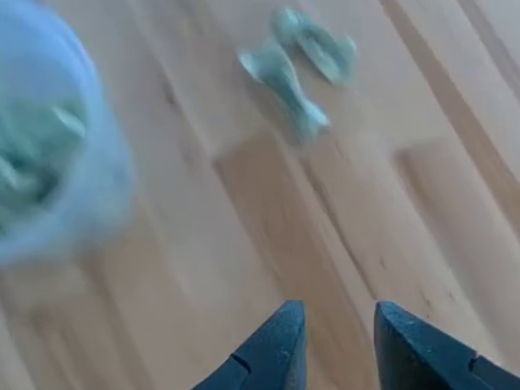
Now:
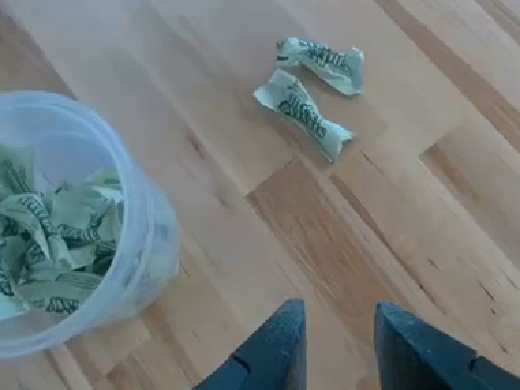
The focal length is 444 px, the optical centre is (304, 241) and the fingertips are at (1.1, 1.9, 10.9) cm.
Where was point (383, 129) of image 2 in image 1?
[361, 124]
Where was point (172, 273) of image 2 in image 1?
[119, 221]
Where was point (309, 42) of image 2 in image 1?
[305, 20]
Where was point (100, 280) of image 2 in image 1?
[40, 212]
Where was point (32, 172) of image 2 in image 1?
out of view
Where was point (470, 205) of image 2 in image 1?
[427, 216]
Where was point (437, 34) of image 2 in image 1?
[430, 46]
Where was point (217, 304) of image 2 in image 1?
[161, 265]
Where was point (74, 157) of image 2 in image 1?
[38, 77]
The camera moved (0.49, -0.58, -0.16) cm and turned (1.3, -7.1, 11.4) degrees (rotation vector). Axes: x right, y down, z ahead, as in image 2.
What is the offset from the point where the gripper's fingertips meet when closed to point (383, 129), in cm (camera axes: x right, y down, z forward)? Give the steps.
In image 1: (361, 124)
Lens distortion: small
With the camera's turn undone = (361, 124) rotated by (-1.3, 7.1, -11.4) degrees = (393, 118)
Disparity in y = 118 - 129 = -11 px
Pixels from centre = 118 - 241 = -123 px
Depth = (focal length * move down - pixels from centre * move ahead) / disparity = (444 * (-0.58) - (-123) * (-0.16)) / (-11) = (-257.52 - 19.68) / (-11) = -277.2 / (-11) = 25.2 cm
Right of the camera = (x - centre x) * depth / focal length = (383 - 304) * 25.2 / 444 = 4.5 cm
Down from the camera = (y - centre y) * depth / focal length = (129 - 241) * 25.2 / 444 = -6.4 cm
Offset = (right, down, depth) - fingertips = (4.5, -6.4, 25.2) - (1.1, 1.9, 10.9) = (3.4, -8.3, 14.3) cm
Between the fingers? no
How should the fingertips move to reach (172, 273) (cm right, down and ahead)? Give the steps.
In image 1: (119, 221)
Lens distortion: small
With the camera's turn undone = (119, 221) rotated by (-1.3, 7.1, -11.4) degrees = (181, 262)
Disparity in y = 262 - 273 = -11 px
Pixels from centre = 262 - 241 = 21 px
Depth = (focal length * move down - pixels from centre * move ahead) / disparity = (444 * (-0.58) - 21 * (-0.16)) / (-11) = (-257.52 - (-3.36)) / (-11) = -254.16 / (-11) = 23.1 cm
Right of the camera = (x - centre x) * depth / focal length = (172 - 304) * 23.1 / 444 = -6.9 cm
Down from the camera = (y - centre y) * depth / focal length = (273 - 241) * 23.1 / 444 = 1.7 cm
Offset = (right, down, depth) - fingertips = (-6.9, 1.7, 23.1) - (1.1, 1.9, 10.9) = (-8.0, -0.2, 12.2) cm
Between the fingers? no
